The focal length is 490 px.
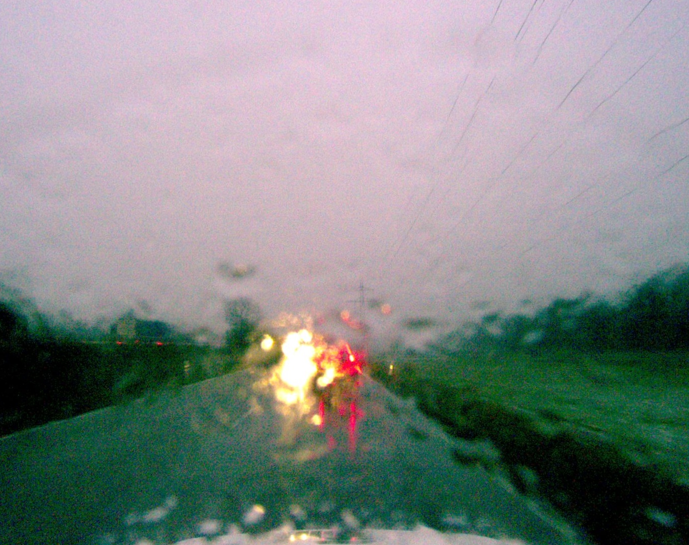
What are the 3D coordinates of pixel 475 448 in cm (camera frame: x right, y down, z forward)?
(195, 263, 714)

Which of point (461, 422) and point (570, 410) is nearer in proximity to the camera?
point (461, 422)

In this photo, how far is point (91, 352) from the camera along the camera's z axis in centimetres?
3536

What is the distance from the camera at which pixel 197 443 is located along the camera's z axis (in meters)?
7.57

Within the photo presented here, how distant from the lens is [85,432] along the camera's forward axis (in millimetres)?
8584

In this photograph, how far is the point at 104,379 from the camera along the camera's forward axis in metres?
31.5

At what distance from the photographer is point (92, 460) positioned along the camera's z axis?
6461 millimetres

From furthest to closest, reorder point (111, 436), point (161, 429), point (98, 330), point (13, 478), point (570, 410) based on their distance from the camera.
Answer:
point (98, 330), point (570, 410), point (161, 429), point (111, 436), point (13, 478)

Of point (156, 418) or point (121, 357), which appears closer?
point (156, 418)

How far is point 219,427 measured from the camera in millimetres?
9154

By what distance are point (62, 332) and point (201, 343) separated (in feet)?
18.9

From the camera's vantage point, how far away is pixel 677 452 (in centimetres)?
1790

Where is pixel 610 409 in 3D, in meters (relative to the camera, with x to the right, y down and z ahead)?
(16.72, 8.66, 30.63)

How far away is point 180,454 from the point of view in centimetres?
678

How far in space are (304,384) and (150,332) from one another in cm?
5348

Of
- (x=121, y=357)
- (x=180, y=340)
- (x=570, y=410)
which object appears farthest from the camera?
(x=121, y=357)

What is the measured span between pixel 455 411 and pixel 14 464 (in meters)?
7.88

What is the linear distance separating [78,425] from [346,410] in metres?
9.34

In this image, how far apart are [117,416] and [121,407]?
199 centimetres

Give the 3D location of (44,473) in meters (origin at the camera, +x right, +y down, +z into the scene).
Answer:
(-3.79, 2.49, 5.74)

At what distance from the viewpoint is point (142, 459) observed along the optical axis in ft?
21.1

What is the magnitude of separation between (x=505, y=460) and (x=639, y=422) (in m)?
24.0

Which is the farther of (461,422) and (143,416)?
(143,416)
